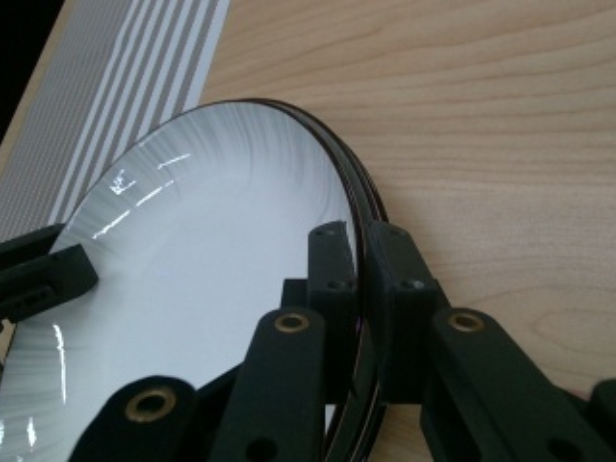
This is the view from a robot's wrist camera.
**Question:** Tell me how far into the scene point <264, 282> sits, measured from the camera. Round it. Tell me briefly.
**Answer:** 17 cm from the camera.

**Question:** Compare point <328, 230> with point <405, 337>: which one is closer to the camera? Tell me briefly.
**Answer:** It's point <405, 337>.

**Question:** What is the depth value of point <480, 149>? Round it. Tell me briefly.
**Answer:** Point <480, 149> sits about 15 cm away.

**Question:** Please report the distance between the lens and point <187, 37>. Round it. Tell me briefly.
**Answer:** About 31 cm.

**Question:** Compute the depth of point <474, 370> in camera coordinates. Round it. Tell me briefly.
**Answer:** It's 6 cm away.

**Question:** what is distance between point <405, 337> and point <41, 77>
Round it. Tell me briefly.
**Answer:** The distance is about 55 cm.

